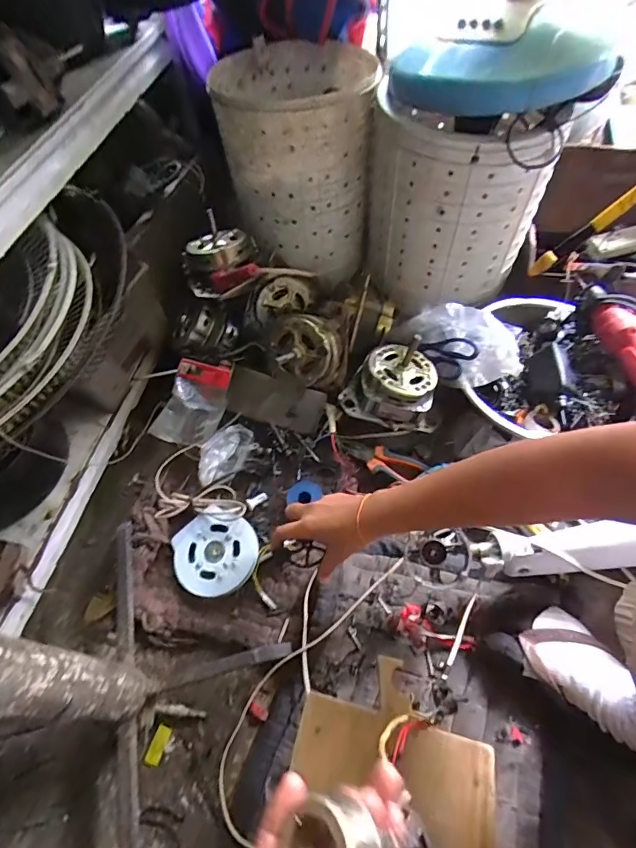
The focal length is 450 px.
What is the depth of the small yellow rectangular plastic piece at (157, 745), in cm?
55.2
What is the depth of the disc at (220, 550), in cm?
65.8
